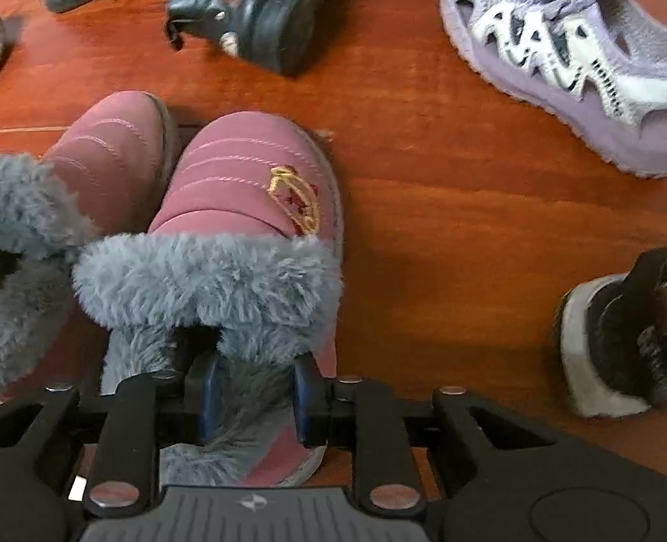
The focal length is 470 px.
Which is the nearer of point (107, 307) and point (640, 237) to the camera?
point (107, 307)

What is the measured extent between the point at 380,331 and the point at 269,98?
0.16 metres

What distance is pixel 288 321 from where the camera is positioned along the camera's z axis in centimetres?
13.4

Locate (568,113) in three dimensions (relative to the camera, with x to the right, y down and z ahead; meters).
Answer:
(0.143, -0.089, 0.247)

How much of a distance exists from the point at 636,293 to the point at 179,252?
173mm

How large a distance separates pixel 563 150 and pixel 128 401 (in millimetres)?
270

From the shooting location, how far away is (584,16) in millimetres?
201

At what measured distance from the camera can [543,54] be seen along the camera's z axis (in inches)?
9.33

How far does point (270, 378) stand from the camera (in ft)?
0.44

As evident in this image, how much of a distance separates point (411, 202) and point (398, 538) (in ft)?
0.71

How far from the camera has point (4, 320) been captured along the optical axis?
0.523 ft

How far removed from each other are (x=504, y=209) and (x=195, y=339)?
0.607 feet

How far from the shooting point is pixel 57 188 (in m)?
0.16

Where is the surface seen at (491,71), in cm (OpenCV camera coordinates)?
(10.1, -12.0, 26.5)

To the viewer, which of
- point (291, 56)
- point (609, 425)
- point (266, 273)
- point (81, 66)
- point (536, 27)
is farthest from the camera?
point (81, 66)

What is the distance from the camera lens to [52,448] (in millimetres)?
64

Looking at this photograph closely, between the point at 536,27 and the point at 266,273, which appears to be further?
the point at 536,27

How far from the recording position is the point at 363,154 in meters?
0.27

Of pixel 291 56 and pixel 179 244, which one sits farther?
pixel 291 56

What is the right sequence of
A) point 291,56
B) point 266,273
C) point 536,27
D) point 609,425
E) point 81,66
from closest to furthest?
1. point 266,273
2. point 609,425
3. point 536,27
4. point 291,56
5. point 81,66

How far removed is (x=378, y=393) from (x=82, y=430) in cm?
5.8

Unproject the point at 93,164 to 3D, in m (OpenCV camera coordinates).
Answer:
(-0.111, -0.050, 0.198)

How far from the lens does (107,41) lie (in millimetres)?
325
